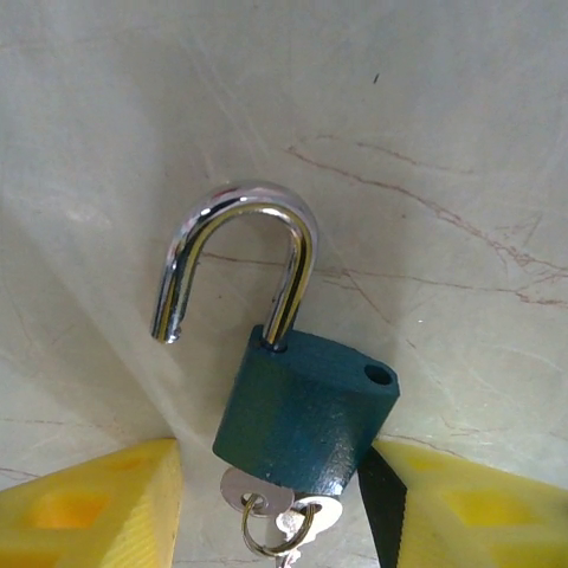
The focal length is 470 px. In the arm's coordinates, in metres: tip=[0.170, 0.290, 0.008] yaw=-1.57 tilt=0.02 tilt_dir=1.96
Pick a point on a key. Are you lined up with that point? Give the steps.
Key: pixel (257, 491)
Spot straight below the gripper: (276, 460)
Error right in the picture ≈ -0.004 m
Error up in the picture ≈ -0.003 m
Picture right, in the arm's axes = (cos(yaw), sin(yaw)) = (cos(-1.57), sin(-1.57)) = (0.001, -1.000)
Picture up, in the arm's axes = (-sin(yaw), cos(yaw)) = (1.000, 0.001)
Move = error right · picture right + error up · picture up = -0.004 · (0.001, -1.000) + (-0.003) · (1.000, 0.001) = (-0.003, 0.004) m
Target = tip + move = (0.170, 0.290) + (-0.003, 0.004) = (0.167, 0.294) m
Distance to move = √((-0.003)² + 0.004²) = 0.005 m
Lined up (within 0.02 m)? 0.005 < 0.02, so yes
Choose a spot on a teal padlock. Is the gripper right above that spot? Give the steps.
Teal padlock: pixel (304, 414)
Spot straight below the gripper: (276, 460)
Error right in the picture ≈ 0.004 m
Error up in the picture ≈ 0.023 m
Picture right, in the arm's axes = (cos(yaw), sin(yaw)) = (cos(-1.57), sin(-1.57)) = (0.001, -1.000)
Picture up, in the arm's axes = (-sin(yaw), cos(yaw)) = (1.000, 0.001)
Move = error right · picture right + error up · picture up = 0.004 · (0.001, -1.000) + 0.023 · (1.000, 0.001) = (0.023, -0.004) m
Target = tip + move = (0.170, 0.290) + (0.023, -0.004) = (0.193, 0.286) m
Distance to move = √(0.023² + (-0.004)²) = 0.023 m
Lined up (within 0.02 m)? 0.023 ≥ 0.02, so no
